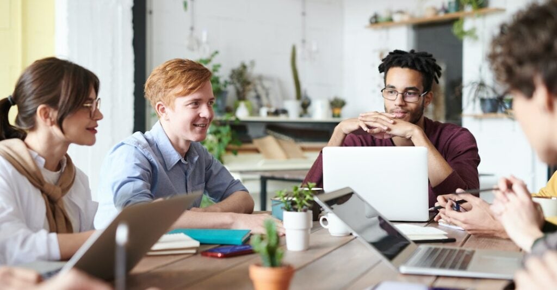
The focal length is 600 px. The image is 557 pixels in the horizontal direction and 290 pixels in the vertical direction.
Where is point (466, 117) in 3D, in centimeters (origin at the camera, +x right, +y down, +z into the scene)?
(168, -25, 532)

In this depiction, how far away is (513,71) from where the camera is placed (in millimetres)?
1177

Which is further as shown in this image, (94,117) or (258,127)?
(258,127)

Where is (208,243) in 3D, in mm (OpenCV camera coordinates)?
(-197, 278, 1689)

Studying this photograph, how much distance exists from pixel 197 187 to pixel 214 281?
3.61ft

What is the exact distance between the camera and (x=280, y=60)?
221 inches

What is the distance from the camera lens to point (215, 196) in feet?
8.01

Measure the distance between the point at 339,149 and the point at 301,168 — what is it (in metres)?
3.26

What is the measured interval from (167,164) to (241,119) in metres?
2.87

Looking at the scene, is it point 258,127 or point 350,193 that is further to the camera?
point 258,127

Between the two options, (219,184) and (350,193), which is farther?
(219,184)

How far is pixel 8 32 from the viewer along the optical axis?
3740 millimetres

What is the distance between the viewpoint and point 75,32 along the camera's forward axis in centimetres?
402

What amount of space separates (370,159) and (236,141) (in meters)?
3.03

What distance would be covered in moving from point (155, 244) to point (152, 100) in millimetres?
860

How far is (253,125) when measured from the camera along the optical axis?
5.20m

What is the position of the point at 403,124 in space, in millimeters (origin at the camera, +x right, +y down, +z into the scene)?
(508, -84, 2436)

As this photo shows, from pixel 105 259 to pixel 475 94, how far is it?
4.44 meters

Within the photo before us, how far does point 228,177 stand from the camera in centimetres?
247

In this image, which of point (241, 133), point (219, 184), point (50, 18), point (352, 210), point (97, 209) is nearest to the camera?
point (352, 210)

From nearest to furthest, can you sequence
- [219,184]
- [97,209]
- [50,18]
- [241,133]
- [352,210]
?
[352,210]
[97,209]
[219,184]
[50,18]
[241,133]

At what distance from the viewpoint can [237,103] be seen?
513cm

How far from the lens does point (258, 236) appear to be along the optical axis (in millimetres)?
1129
